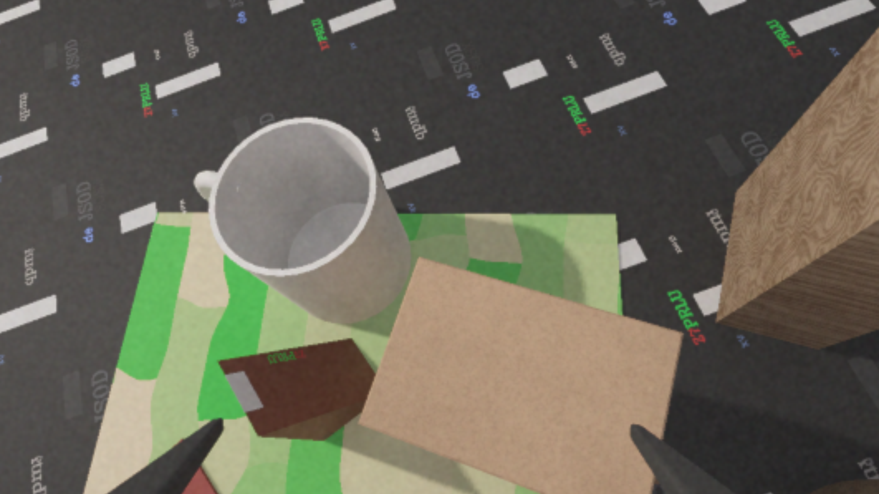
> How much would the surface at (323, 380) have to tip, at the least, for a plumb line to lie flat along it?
27°
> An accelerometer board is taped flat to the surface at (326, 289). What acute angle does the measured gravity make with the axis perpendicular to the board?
90°
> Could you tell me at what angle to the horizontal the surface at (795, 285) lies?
90°
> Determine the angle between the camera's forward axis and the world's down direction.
21°
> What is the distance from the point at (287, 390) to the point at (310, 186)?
5.2 in
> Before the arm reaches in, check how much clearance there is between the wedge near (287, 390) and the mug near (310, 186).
0.4 in
